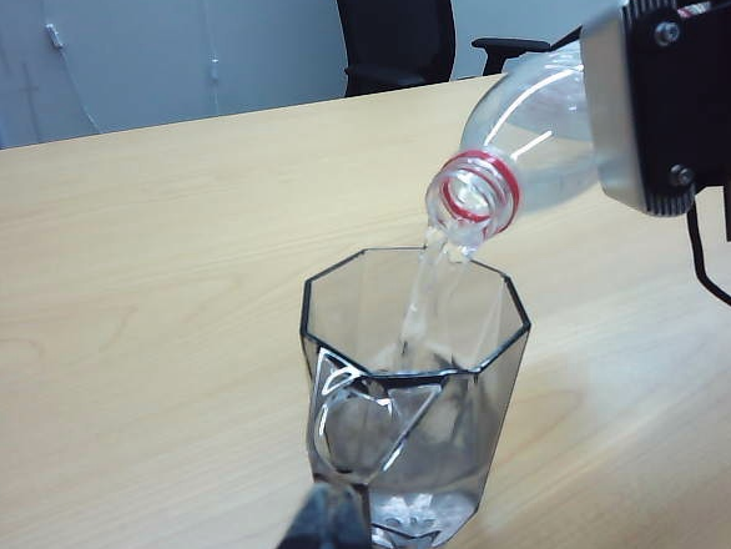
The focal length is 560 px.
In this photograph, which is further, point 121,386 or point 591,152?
point 121,386

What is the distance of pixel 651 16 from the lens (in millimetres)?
172

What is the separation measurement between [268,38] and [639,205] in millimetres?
1836

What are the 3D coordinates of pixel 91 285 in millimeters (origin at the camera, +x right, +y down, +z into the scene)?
(-187, 7, 398)

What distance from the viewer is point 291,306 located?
37.5 cm

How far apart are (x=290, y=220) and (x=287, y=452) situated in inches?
9.62

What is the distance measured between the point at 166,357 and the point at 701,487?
0.932 ft

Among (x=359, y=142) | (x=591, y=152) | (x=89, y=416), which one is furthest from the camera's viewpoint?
(x=359, y=142)

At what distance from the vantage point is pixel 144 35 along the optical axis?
167.6 cm

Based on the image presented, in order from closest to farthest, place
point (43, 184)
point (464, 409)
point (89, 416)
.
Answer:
point (464, 409)
point (89, 416)
point (43, 184)

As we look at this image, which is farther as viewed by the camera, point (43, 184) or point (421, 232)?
point (43, 184)

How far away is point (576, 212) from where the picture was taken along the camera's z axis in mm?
484

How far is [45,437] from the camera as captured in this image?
0.28 meters

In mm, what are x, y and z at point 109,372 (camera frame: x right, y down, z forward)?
(-143, 55, 324)

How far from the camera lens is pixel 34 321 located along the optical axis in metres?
0.37

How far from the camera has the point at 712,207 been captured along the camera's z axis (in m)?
0.49

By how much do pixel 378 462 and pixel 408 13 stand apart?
1739 millimetres

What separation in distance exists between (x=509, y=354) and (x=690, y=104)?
0.329 feet

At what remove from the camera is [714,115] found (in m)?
0.18

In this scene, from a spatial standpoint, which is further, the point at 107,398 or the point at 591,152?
the point at 107,398

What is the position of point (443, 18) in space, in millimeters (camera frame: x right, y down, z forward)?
(246, -806, 1794)

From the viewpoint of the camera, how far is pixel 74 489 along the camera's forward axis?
0.26 metres

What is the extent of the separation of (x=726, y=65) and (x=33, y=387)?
0.35 meters
